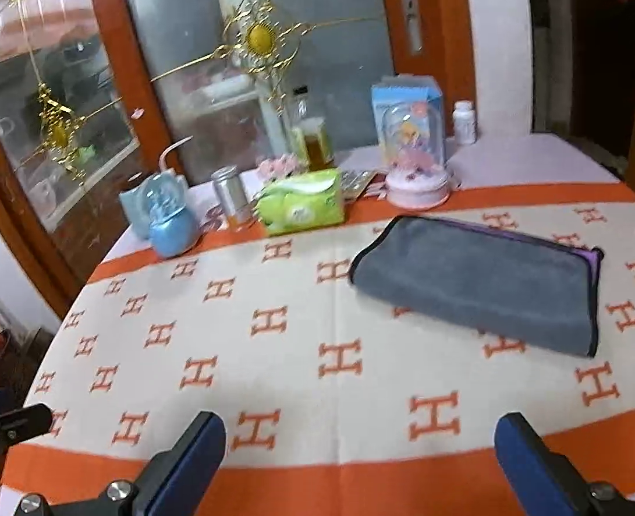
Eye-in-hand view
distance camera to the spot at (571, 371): 0.276 metres.
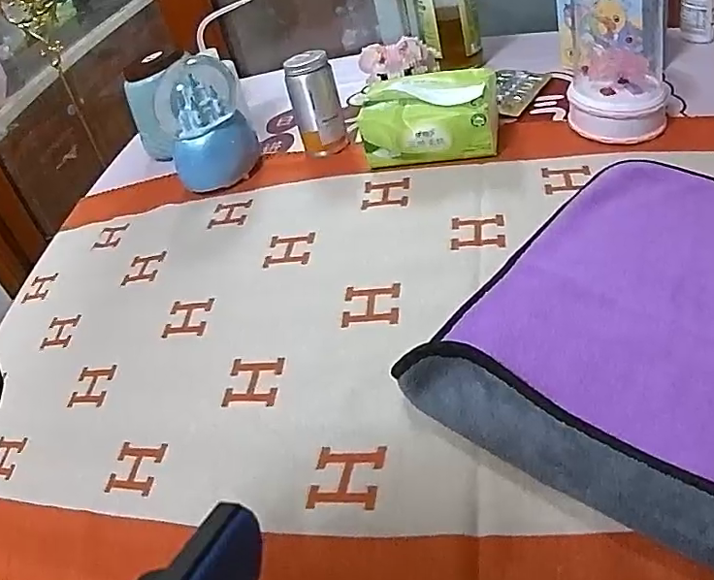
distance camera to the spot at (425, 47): 0.671 metres.
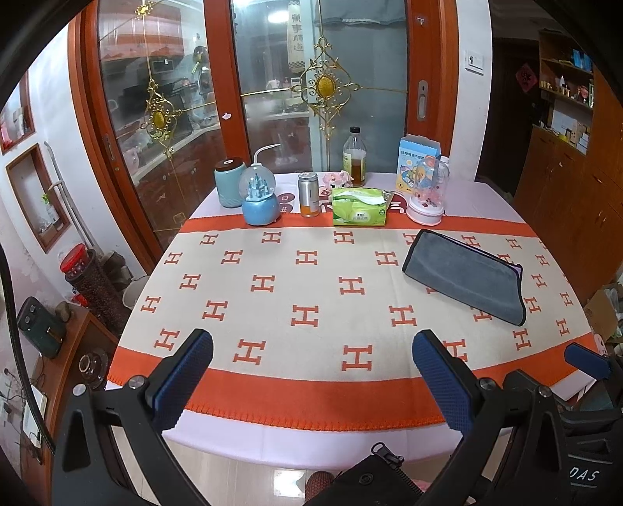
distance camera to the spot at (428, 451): 0.228 metres.
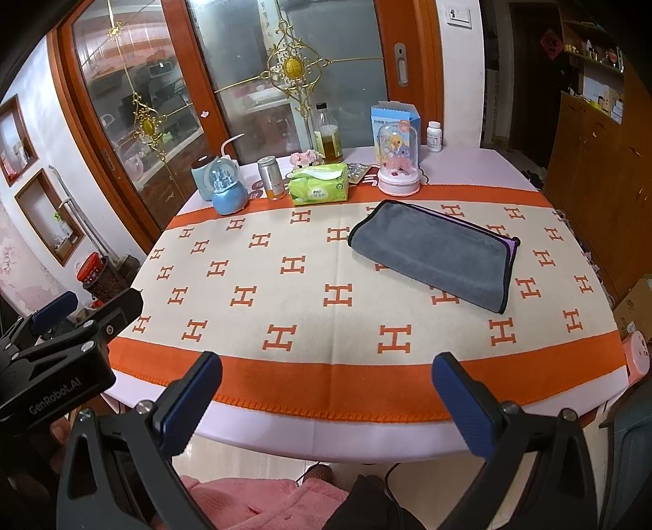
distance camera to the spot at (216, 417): 0.304 metres.
